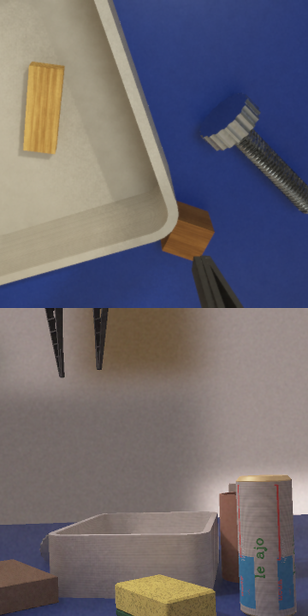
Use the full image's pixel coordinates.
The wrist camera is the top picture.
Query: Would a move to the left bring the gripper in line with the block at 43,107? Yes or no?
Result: Yes.
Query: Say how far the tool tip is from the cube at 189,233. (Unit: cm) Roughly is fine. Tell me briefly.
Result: 29 cm, roughly.
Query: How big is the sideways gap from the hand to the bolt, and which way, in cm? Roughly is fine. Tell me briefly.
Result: Looks like 11 cm to the right.
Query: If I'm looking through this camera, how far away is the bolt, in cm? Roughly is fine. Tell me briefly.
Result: About 37 cm from the camera.
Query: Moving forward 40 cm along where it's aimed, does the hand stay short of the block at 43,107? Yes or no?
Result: No.
